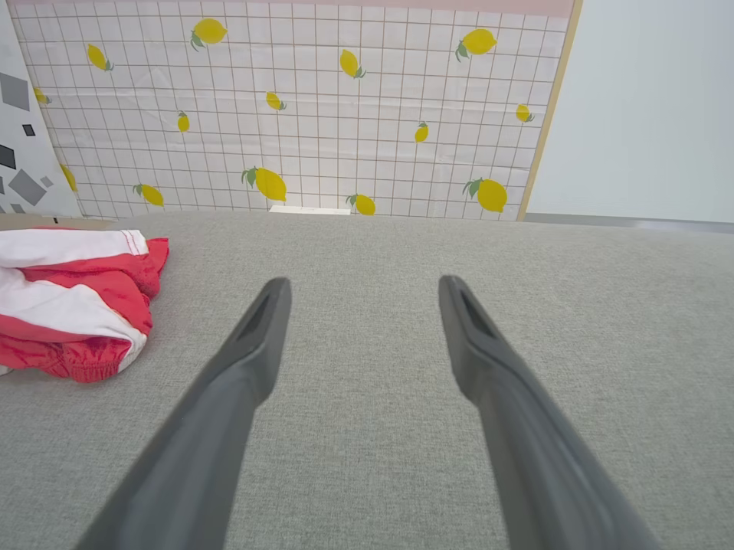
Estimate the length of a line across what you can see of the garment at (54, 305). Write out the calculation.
Actual size ≈ 10.9 cm
Opposite edges: (53, 375), (57, 228)
Size in the image = √((57 - 53)² + (375 - 228)²) = 147 px
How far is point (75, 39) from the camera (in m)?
0.828
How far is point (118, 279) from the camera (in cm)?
28.4
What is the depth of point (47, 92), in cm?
89.6
